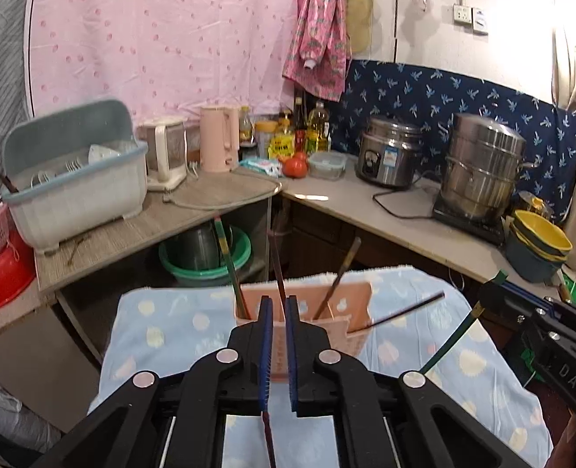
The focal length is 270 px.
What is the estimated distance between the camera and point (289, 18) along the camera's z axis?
103.9cm

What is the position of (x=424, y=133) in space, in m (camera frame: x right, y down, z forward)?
(0.629, -0.457, 1.073)

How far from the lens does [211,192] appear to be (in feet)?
2.692

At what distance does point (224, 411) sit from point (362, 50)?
5.040ft

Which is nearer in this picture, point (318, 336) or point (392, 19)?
point (318, 336)

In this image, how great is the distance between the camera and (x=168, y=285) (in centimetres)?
93.0

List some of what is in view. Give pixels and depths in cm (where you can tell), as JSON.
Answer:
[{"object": "thin dark red stick", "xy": [272, 458]}, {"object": "pink holder", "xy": [359, 302], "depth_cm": 38.6}]

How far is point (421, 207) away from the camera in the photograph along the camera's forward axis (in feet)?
2.984

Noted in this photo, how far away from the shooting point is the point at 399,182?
1007mm

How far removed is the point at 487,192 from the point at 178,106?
1.104m

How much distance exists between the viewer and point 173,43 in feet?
2.359

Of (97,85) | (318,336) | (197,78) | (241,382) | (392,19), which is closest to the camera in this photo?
(241,382)

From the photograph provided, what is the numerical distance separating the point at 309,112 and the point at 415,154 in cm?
53.2

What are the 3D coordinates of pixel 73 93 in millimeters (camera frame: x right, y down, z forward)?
(-644, -427, 545)

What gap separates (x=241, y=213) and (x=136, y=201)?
469 mm

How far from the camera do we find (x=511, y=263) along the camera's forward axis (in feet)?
2.067

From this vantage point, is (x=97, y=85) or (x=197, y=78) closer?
(x=97, y=85)

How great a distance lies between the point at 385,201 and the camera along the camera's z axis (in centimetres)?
92.6
